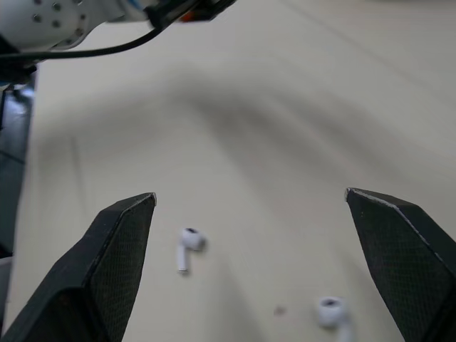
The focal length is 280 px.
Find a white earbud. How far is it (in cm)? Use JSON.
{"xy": [333, 313], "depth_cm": 14.8}
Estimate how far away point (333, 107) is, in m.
0.260
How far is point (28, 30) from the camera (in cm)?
21.5
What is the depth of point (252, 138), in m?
0.250
